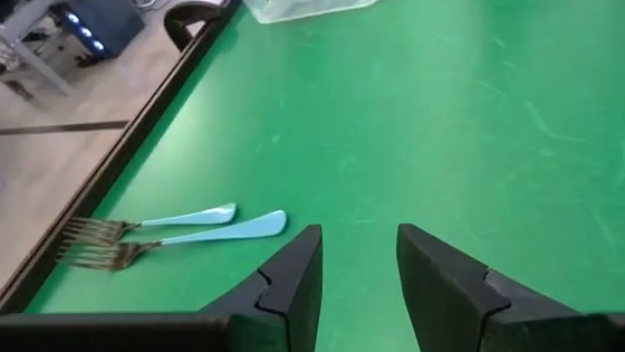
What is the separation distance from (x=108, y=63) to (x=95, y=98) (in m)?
0.538

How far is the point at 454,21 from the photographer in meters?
0.348

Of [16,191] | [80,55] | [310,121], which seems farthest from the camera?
[80,55]

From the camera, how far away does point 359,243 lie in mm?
242

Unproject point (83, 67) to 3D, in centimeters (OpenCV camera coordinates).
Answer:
(-206.0, -97.4, 330.8)

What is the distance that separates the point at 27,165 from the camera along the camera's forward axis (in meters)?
2.536

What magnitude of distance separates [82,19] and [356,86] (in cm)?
339.3

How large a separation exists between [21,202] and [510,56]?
2771 mm

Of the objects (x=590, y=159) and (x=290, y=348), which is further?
(x=590, y=159)

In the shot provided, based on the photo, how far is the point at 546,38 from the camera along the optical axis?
0.951ft

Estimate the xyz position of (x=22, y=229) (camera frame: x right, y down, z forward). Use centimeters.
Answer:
(-162.0, 30.1, 206.5)

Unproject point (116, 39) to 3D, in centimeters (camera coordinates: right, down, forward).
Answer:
(-168.9, -117.7, 317.0)

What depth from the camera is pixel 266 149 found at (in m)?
0.339

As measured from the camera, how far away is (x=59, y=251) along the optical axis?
0.353 meters

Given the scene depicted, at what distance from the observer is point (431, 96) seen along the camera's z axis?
299 millimetres

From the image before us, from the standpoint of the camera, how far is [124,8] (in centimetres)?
322.3

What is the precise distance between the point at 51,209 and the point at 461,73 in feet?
7.884

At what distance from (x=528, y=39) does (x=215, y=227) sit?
0.307 metres

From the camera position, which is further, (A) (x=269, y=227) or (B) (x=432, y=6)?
(B) (x=432, y=6)

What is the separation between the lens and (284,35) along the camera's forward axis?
0.456m

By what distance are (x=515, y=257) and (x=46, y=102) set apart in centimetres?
381.6

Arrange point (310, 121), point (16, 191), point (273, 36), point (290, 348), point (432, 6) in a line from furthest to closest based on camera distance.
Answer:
point (16, 191) > point (273, 36) > point (432, 6) > point (310, 121) > point (290, 348)
